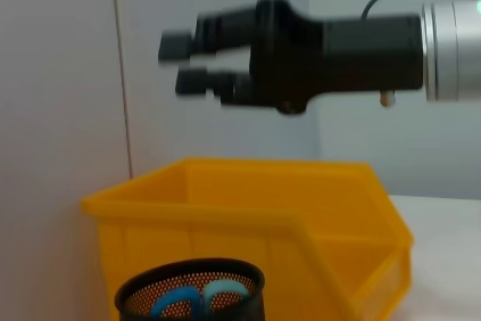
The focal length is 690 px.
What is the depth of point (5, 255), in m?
0.491
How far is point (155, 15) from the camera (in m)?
0.644
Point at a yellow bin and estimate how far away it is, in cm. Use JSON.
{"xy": [272, 230], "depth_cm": 46.0}
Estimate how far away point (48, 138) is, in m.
0.527
